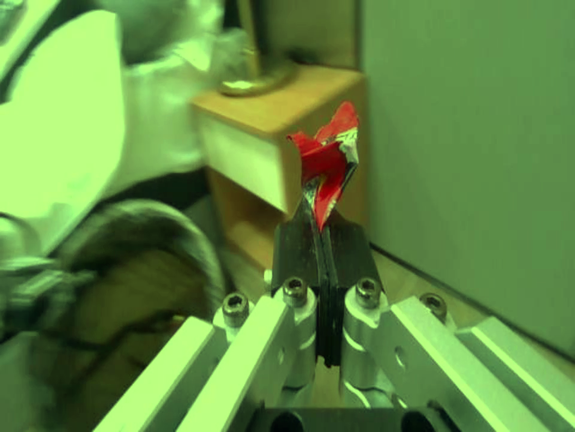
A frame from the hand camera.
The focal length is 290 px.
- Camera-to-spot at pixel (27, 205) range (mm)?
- 578 millimeters
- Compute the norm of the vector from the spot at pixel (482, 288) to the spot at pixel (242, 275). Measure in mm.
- 710 millimeters
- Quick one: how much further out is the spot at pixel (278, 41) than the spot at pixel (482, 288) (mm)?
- 176 millimeters
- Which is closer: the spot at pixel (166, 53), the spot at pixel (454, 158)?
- the spot at pixel (454, 158)
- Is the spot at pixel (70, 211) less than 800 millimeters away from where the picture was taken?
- yes
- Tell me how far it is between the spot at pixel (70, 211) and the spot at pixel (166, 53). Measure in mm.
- 393 millimeters
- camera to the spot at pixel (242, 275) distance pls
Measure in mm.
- 996 millimeters
